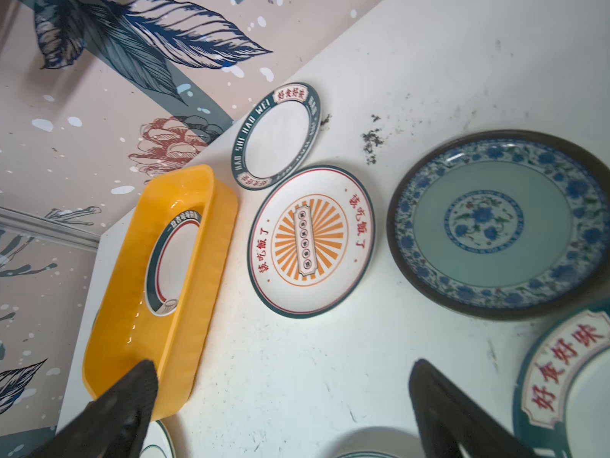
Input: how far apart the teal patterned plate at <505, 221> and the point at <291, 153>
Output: ~10.5 inches
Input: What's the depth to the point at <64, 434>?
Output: ~2.3 inches
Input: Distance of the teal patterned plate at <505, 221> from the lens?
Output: ~9.0 inches
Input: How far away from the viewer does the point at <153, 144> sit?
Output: ~21.3 inches
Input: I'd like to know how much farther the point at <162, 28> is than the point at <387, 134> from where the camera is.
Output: ~2.5 inches
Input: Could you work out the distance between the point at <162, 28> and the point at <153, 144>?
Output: ~9.1 inches
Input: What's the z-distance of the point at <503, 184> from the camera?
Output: ~9.3 inches
